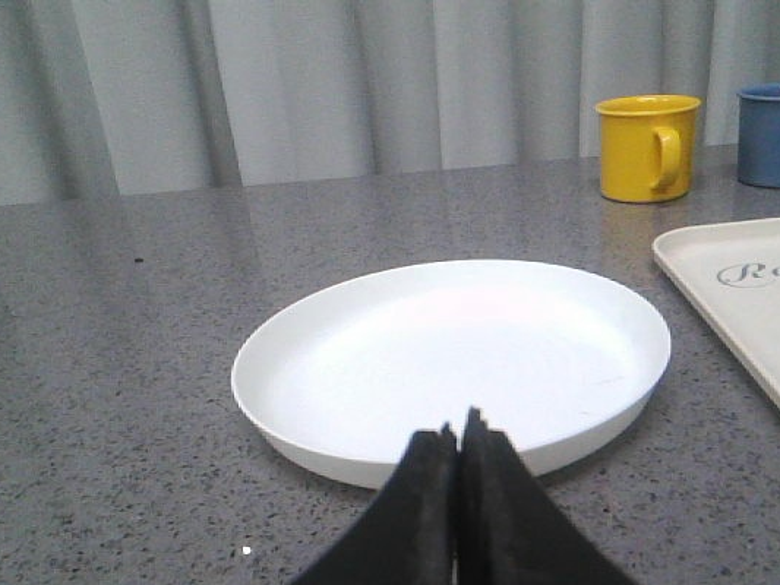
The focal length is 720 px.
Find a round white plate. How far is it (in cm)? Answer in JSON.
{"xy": [388, 354], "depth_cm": 34.7}
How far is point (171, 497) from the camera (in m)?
0.257
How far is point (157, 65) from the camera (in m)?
0.663
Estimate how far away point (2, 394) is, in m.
0.341
